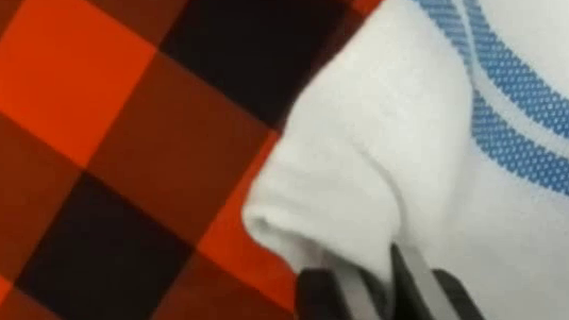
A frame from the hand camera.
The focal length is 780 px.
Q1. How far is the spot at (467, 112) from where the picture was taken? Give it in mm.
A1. 174 mm

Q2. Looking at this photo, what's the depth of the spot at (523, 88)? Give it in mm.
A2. 173 mm

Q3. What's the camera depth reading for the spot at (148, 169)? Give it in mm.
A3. 223 mm

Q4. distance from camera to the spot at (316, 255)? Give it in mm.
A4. 166 mm

